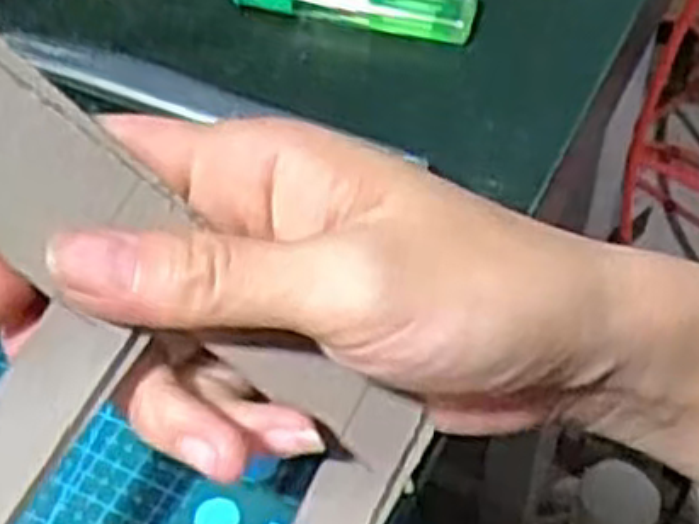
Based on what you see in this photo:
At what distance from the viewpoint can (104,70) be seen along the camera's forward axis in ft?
1.21

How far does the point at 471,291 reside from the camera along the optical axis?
241 mm

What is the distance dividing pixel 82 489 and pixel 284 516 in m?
0.05

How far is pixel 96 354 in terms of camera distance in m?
0.24

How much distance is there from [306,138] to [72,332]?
63 mm

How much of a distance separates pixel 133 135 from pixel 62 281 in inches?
1.52

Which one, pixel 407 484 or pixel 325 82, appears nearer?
pixel 407 484

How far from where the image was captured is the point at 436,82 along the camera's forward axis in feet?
1.24

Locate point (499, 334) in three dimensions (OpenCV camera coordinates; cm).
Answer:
(3.1, 1.5, 24.5)

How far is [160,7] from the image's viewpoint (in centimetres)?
39.9

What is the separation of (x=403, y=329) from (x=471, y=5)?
181 millimetres

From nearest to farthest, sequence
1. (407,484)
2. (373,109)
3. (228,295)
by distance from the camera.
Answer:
(228,295) < (407,484) < (373,109)

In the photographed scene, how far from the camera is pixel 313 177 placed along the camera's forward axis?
253 millimetres

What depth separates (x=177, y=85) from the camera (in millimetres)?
362

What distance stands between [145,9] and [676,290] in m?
0.21

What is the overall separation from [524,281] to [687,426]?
0.07 m

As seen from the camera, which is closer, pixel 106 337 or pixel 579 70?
pixel 106 337

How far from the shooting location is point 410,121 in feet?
1.20

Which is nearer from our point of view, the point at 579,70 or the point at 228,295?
the point at 228,295

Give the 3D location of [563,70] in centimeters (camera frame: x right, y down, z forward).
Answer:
(6.8, -6.0, 37.7)

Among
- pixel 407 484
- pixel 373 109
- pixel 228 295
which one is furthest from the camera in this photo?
pixel 373 109

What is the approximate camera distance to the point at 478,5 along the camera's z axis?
1.284 feet

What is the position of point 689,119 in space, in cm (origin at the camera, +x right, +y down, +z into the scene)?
(39.6, -16.5, 138.6)
